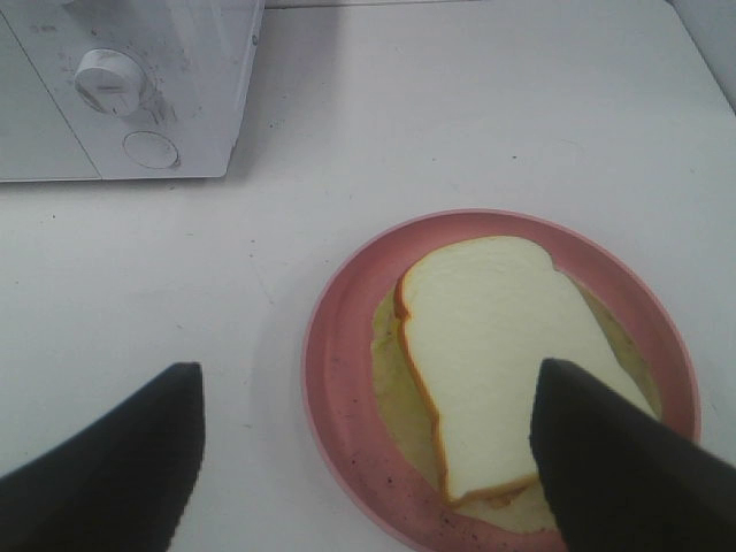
1. Determine whether the sandwich located at 495,358 or the spot at 553,413 is closer to the camera.
spot at 553,413
2. Please identify which of the spot at 654,400 and the spot at 575,168 is nearest the camera.
spot at 654,400
3. For this image, determine the depth of the round pink plate located at 335,381. (Unit: centimeters) Number only.
33.2
4. Less than 20 cm between the lens and the spot at 704,314?
No
5. camera distance: the spot at 445,110 less than the spot at 638,362?
No
6. Camera-to-spot at 69,207 range? (Unit: centimeters) Number only.
43.1
